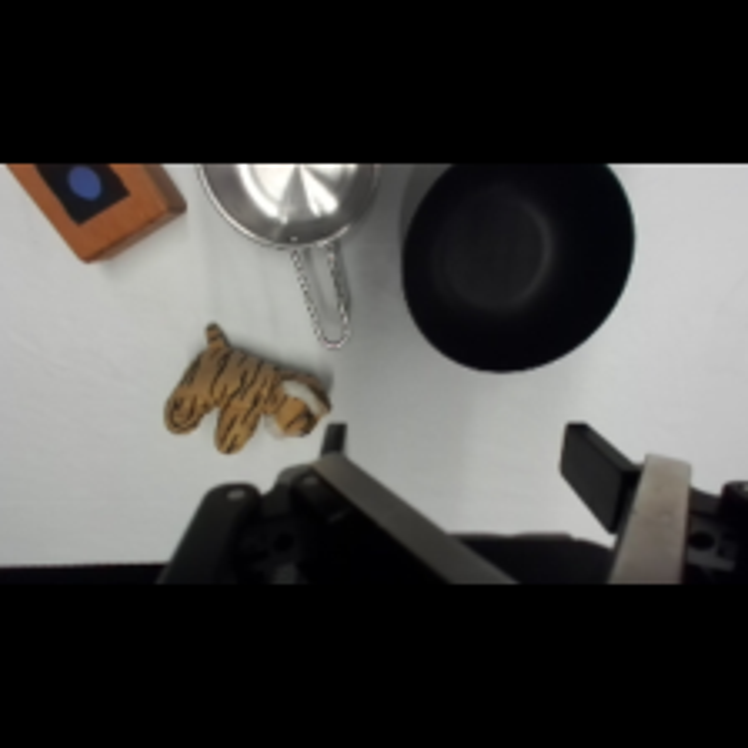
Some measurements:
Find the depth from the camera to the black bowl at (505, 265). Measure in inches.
14.5 in
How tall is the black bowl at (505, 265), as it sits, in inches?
2.5 in
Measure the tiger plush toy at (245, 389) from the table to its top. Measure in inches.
2.6 in
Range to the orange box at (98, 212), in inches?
12.2 in
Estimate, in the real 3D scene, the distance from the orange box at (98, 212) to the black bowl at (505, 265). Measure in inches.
13.3 in
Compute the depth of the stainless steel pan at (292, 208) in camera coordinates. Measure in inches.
13.6 in
